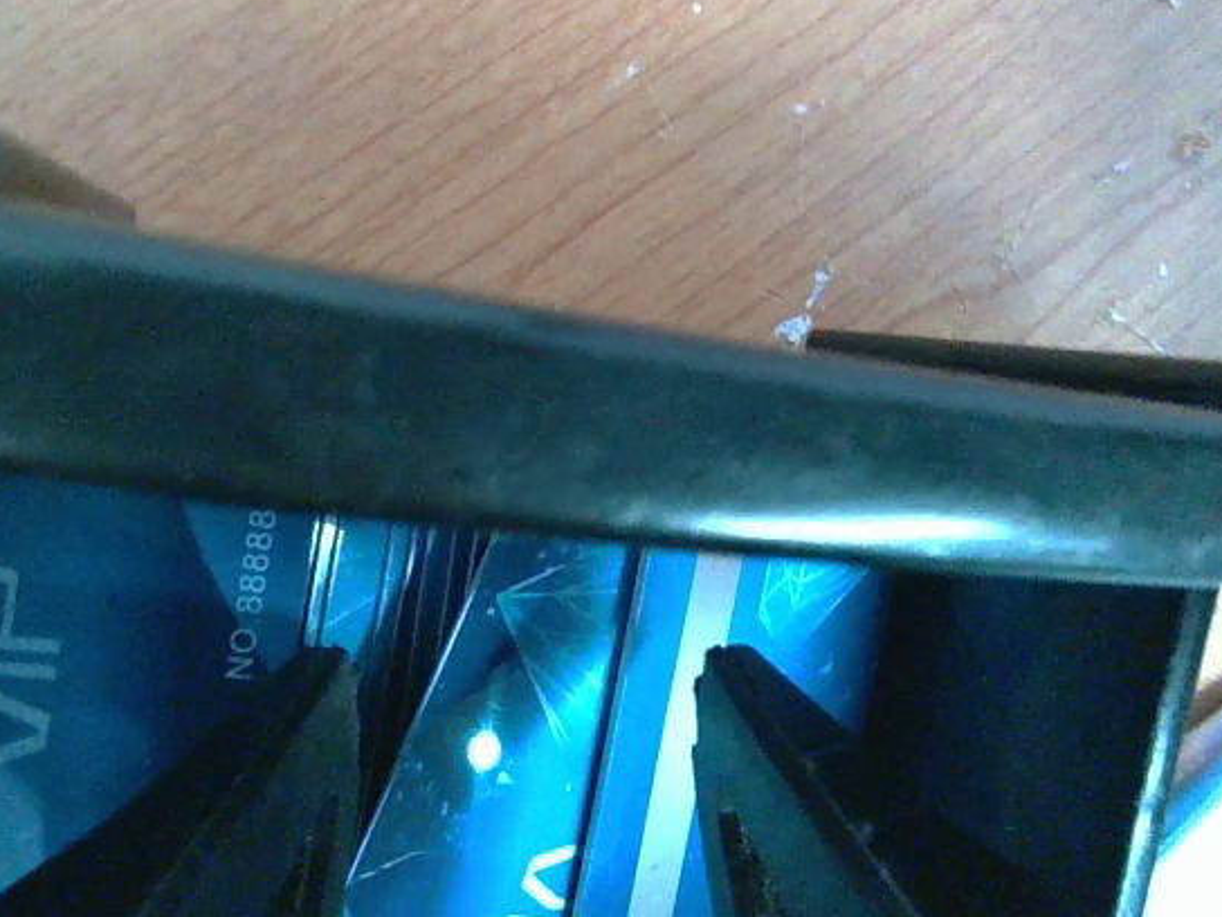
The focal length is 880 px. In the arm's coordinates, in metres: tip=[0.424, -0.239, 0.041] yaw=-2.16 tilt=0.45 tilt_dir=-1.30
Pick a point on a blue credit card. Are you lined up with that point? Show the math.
Blue credit card: pixel (477, 832)
Spot straight below the gripper: (501, 669)
Offset right in the picture ≈ -0.002 m
Offset up in the picture ≈ -0.020 m
Picture right, in the arm's axes = (cos(yaw), sin(yaw)) = (cos(-2.16), sin(-2.16)) = (-0.556, -0.831)
Picture up, in the arm's axes = (-sin(yaw), cos(yaw)) = (0.831, -0.556)
Move = offset right × picture right + offset up × picture up = -0.002 × (-0.556, -0.831) + (-0.020) × (0.831, -0.556) = (-0.016, 0.013) m
Goal = tip + move = (0.424, -0.239) + (-0.016, 0.013) = (0.408, -0.226) m
Distance to move = √((-0.016)² + 0.013²) = 0.021 m
Lined up (within 0.02 m)? 0.021 ≥ 0.02, so no
